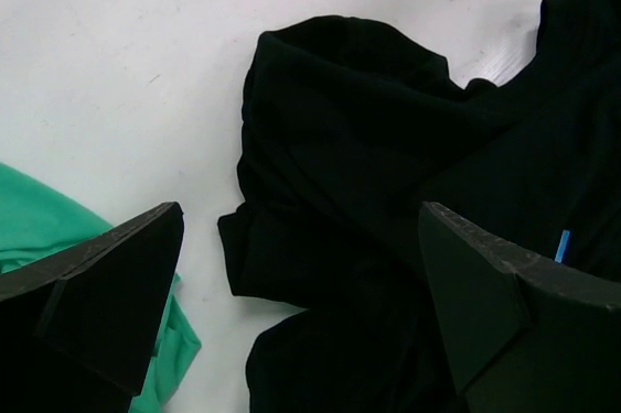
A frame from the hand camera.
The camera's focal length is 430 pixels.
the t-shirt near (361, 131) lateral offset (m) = right by 0.033
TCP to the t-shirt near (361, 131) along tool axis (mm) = 91
